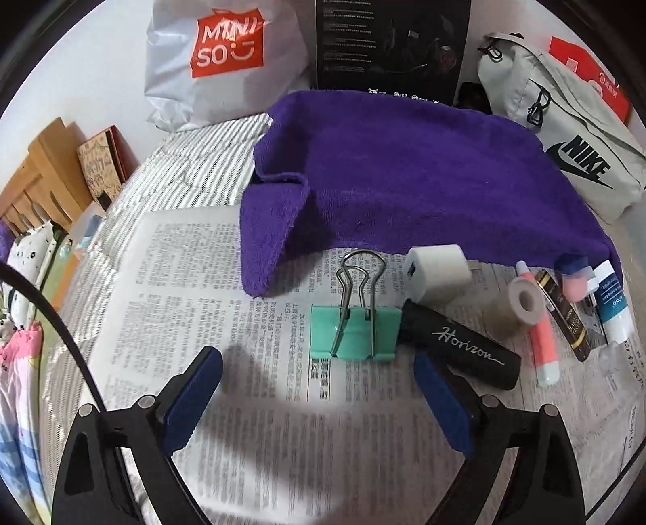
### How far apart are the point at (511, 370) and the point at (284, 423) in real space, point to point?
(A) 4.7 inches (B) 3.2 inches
(A) 4.7 inches

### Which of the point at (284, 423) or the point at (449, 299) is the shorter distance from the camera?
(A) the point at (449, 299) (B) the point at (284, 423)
(B) the point at (284, 423)

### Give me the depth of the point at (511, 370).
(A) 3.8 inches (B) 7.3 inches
(A) 3.8 inches

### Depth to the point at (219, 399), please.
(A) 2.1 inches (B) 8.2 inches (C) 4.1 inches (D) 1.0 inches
(C) 4.1 inches

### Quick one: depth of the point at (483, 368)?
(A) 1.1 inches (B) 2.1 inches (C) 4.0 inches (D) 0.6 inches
(C) 4.0 inches

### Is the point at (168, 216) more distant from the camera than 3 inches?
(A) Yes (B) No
(A) Yes

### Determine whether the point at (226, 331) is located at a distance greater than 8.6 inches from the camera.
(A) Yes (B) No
(B) No

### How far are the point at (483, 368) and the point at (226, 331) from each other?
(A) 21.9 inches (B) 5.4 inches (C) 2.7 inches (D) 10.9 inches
(B) 5.4 inches

